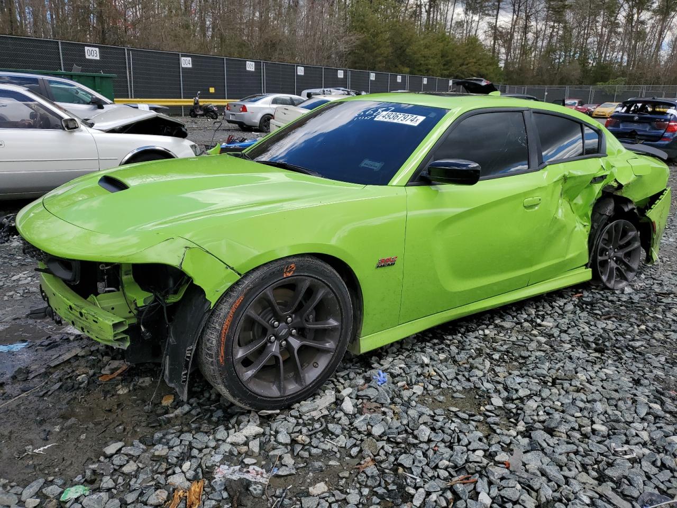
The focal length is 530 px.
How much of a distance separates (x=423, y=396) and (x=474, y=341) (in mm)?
825

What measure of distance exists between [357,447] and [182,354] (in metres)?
0.92

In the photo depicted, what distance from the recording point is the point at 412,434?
2598 millimetres

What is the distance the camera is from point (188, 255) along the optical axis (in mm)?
2217

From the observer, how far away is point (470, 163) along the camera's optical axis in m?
2.90

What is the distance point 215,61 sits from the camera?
952 inches

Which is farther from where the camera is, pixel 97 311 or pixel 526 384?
pixel 526 384

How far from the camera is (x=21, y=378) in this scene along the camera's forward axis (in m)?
2.95

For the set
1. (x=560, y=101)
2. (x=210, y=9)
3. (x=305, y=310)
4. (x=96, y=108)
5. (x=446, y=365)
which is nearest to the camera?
(x=305, y=310)

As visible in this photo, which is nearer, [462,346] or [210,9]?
[462,346]

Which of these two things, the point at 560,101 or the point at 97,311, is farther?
the point at 560,101

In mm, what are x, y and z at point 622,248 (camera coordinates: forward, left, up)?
(4699, -2502, 49)

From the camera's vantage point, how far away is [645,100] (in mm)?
13117

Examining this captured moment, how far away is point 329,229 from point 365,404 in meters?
0.96

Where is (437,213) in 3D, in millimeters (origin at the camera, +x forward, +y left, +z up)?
(3033, -564, 230)

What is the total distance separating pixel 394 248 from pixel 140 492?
1.65 meters

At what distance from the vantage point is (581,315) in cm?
412

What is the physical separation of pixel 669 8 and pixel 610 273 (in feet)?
220

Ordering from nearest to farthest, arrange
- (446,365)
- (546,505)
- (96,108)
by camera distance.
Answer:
(546,505), (446,365), (96,108)

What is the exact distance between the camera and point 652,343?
12.2 feet

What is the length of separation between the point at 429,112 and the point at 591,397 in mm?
1919

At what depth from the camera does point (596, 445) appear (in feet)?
8.43

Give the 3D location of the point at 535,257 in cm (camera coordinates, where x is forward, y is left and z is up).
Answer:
(374, -138, -2)
